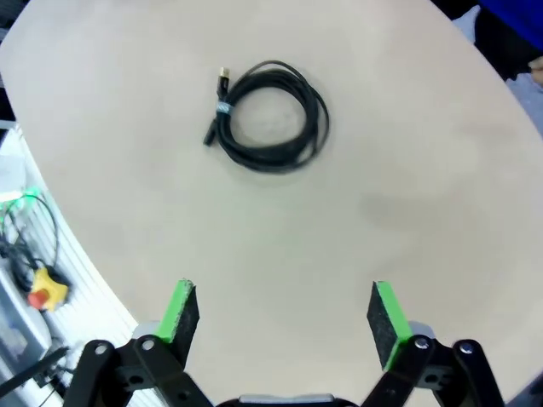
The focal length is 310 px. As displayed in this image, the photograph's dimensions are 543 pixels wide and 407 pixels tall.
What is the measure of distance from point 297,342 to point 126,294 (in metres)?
0.25

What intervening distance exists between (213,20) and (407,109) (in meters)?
0.27

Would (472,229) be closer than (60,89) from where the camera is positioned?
Yes

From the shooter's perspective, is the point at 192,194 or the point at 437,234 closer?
the point at 437,234

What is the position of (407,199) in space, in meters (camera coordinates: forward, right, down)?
(0.330, 0.155, -0.005)

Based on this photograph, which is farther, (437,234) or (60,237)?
(60,237)

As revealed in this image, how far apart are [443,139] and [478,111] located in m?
0.07

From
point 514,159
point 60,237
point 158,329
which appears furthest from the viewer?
point 60,237

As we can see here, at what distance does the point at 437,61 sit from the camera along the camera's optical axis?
12.19 inches

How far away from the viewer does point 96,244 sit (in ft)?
1.32

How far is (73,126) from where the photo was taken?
1.313 feet

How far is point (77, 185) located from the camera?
0.40 meters

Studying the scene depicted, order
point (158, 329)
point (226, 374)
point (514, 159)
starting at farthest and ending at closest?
point (226, 374) > point (514, 159) > point (158, 329)

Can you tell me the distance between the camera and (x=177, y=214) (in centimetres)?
37.7

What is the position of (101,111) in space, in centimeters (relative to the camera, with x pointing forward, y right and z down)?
(38.9, -24.6, -13.6)

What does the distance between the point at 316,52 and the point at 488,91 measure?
8.82 inches

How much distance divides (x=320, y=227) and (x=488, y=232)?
21.5cm

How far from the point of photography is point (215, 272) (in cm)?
37.4

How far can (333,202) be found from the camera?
13.56 inches

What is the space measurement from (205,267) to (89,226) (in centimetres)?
19.5

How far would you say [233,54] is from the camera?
1.153ft

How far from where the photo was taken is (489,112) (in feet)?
0.99

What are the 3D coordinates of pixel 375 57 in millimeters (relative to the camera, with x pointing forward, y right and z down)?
(323, 122, -173)
